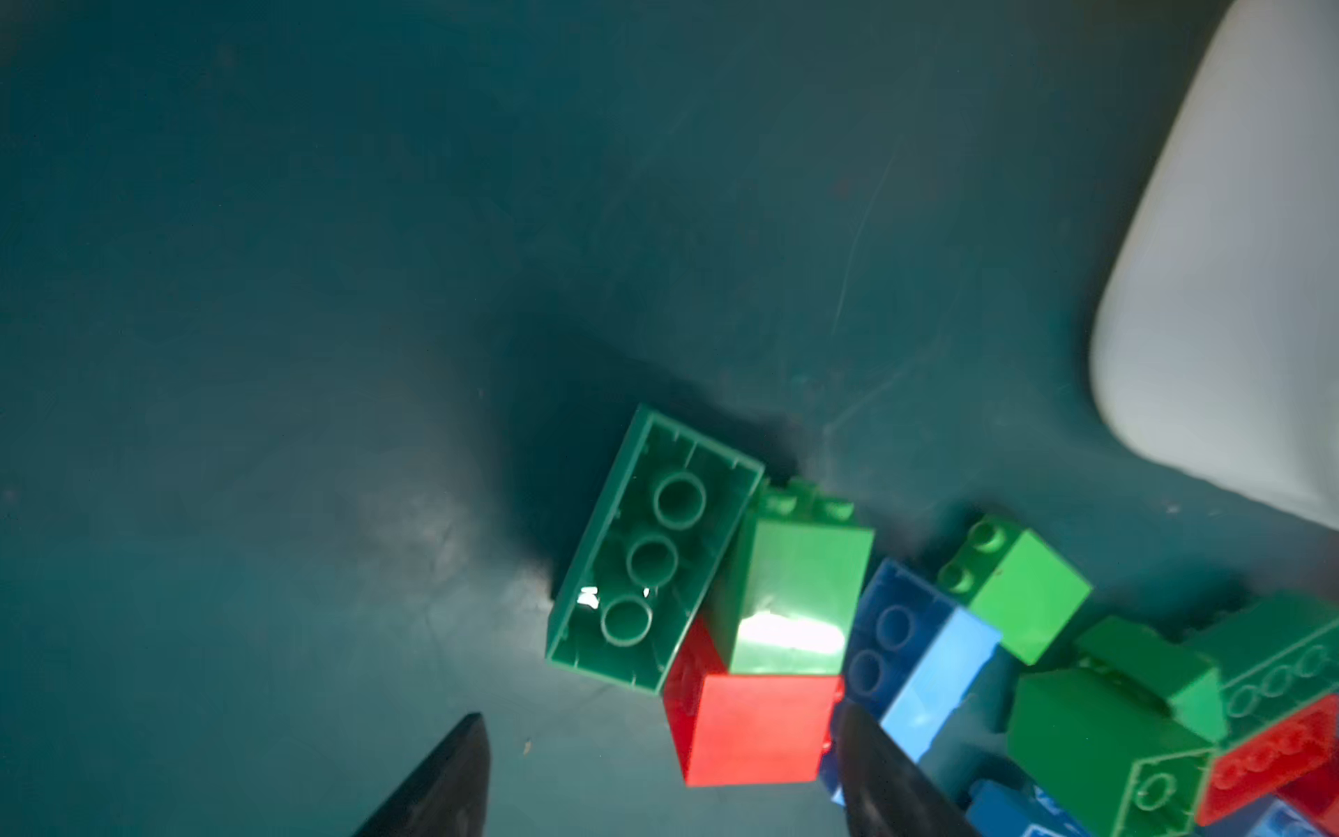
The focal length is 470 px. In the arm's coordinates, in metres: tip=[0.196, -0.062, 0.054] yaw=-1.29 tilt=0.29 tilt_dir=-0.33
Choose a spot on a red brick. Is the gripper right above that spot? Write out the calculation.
Red brick: at (753, 724)
Where the gripper would land: (637, 647)
Error right in the picture ≈ 0.028 m
Error up in the picture ≈ -0.018 m
Picture right, in the arm's axes = (cos(yaw), sin(yaw)) = (cos(-1.29), sin(-1.29)) = (0.277, -0.961)
Picture up, in the arm's axes = (-sin(yaw), cos(yaw)) = (0.961, 0.277)
Move = error right · picture right + error up · picture up = 0.028 · (0.277, -0.961) + (-0.018) · (0.961, 0.277) = (-0.010, -0.032) m
Goal = tip + move = (0.196, -0.062) + (-0.010, -0.032) = (0.186, -0.094) m
Distance to move = √((-0.010)² + (-0.032)²) = 0.034 m
Lined up (within 0.02 m)? 0.034 ≥ 0.02, so no
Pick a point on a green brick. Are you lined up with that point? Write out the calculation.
Green brick: at (796, 593)
Where the gripper would land: (637, 647)
Error right in the picture ≈ 0.038 m
Error up in the picture ≈ 0.015 m
Picture right, in the arm's axes = (cos(yaw), sin(yaw)) = (cos(-1.29), sin(-1.29)) = (0.277, -0.961)
Picture up, in the arm's axes = (-sin(yaw), cos(yaw)) = (0.961, 0.277)
Move = error right · picture right + error up · picture up = 0.038 · (0.277, -0.961) + 0.015 · (0.961, 0.277) = (0.025, -0.032) m
Goal = tip + move = (0.196, -0.062) + (0.025, -0.032) = (0.221, -0.094) m
Distance to move = √(0.025² + (-0.032)²) = 0.041 m
Lined up (within 0.02 m)? 0.041 ≥ 0.02, so no
